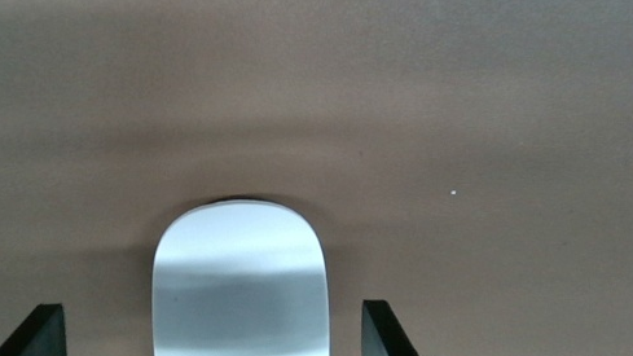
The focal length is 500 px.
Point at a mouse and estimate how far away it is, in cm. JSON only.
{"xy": [238, 277], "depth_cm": 16.4}
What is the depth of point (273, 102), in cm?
16.1
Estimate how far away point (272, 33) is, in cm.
15.5
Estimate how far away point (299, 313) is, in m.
0.166
